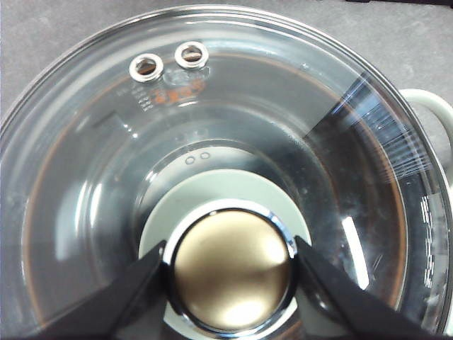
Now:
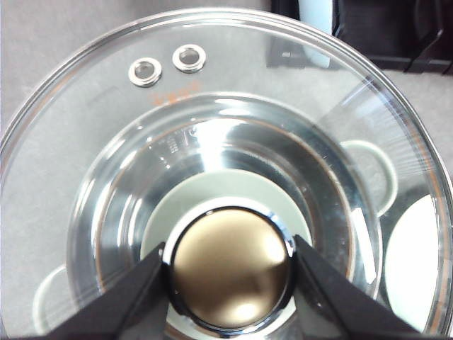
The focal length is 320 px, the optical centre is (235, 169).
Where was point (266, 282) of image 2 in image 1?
moved
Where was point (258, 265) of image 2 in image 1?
moved
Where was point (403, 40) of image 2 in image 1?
out of view
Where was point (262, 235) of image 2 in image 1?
moved
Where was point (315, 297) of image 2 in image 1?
on the gripper
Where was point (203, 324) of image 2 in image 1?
moved
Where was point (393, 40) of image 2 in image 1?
out of view
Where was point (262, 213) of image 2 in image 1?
moved
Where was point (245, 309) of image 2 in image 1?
moved
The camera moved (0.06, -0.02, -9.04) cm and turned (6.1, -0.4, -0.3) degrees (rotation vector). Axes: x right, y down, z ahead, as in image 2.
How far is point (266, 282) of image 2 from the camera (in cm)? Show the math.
In image 1: it moved, so can't triangulate
Depth by eye: about 10.5 cm
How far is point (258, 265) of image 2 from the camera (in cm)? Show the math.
In image 1: it moved, so can't triangulate
Depth by eye: about 10.6 cm
